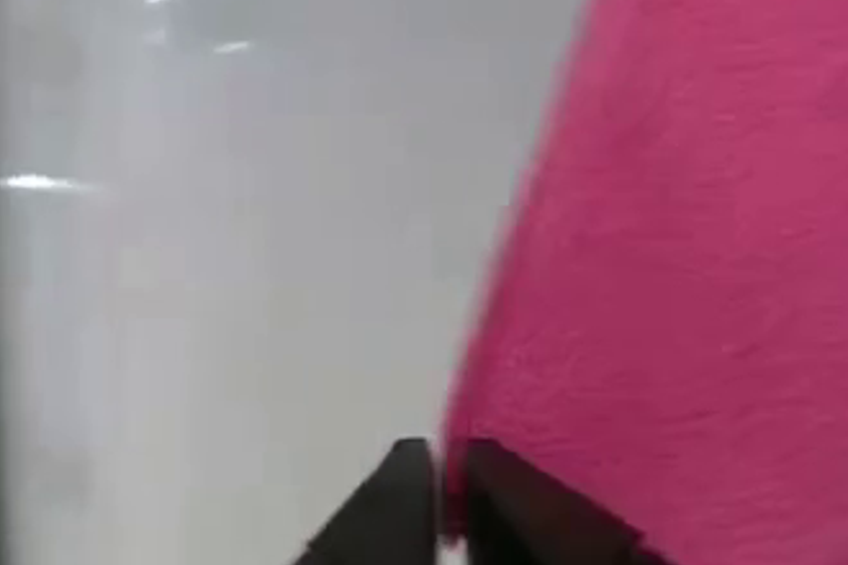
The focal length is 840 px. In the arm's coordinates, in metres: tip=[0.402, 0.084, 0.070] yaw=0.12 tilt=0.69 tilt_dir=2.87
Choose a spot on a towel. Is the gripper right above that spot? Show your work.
Towel: at (831, 347)
Going straight down, the gripper lands at: (638, 414)
Error right in the image ~ 0.033 m
Error up in the image ~ 0.015 m
Image right, in the arm's axes = (cos(yaw), sin(yaw)) = (cos(0.12), sin(0.12)) = (0.993, 0.120)
Image up, in the arm's axes = (-sin(yaw), cos(yaw)) = (-0.120, 0.993)
Move = error right * image right + error up * image up = 0.033 * (0.993, 0.120) + 0.015 * (-0.120, 0.993) = (0.031, 0.019) m
Goal = tip + move = (0.402, 0.084) + (0.031, 0.019) = (0.433, 0.103) m
Length of the move = sqrt(0.031**2 + 0.019**2) = 0.036 m
Lined up (within 0.02 m)? 0.036 >= 0.02, so no
